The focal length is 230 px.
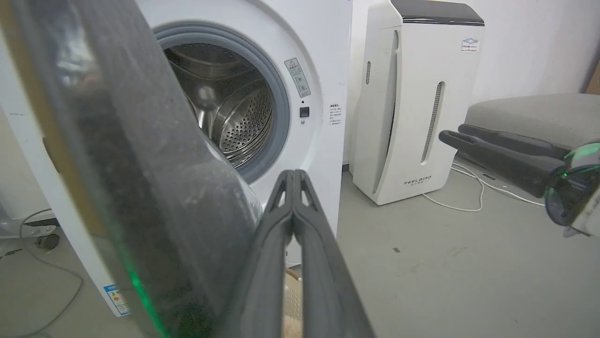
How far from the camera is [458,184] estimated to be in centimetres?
110.6

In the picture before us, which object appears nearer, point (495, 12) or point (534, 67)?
point (495, 12)

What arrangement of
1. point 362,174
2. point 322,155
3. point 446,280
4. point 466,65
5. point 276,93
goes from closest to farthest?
point 276,93
point 322,155
point 446,280
point 466,65
point 362,174

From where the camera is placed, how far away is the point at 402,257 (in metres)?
0.74

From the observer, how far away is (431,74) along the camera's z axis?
74.3cm

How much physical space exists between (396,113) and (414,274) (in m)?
0.52

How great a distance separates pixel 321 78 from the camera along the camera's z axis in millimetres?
470

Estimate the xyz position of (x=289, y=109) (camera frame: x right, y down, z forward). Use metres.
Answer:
(-0.017, -0.118, 0.496)

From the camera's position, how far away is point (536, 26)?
1.16m

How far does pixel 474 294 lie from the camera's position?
2.001ft

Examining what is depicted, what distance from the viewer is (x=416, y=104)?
0.78m

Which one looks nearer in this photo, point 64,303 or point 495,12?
point 64,303

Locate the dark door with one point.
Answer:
[117,165]

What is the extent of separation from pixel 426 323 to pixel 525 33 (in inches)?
61.92

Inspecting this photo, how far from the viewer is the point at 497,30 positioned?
1103mm

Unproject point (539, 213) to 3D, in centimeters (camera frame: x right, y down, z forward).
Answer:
(100.3, 20.5, 88.9)

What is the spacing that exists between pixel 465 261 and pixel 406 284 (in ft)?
0.78

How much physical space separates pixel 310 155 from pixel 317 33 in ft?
0.84

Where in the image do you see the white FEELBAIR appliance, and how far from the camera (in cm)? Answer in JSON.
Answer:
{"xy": [417, 94], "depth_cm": 76.0}
